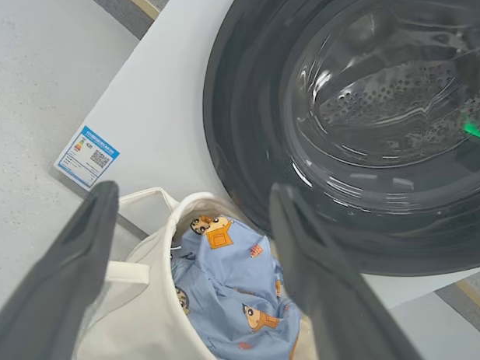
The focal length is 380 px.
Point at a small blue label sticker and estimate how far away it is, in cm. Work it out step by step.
Pixel: (89, 155)
Endpoints: (71, 145), (104, 171)
Apparent span = √((104 − 71)² + (171 − 145)²) = 42 px
Physical span ≈ 6.5 cm
Distance from the camera = focal length × physical span / apparent span = 380 × 6.5 / 42 = 58.8 cm
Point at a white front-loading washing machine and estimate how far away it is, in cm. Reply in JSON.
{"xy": [414, 54], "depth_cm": 45.0}
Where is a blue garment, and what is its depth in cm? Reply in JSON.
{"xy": [241, 311], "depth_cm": 46.9}
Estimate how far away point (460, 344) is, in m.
1.332
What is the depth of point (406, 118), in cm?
49.9
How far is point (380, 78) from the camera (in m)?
0.477
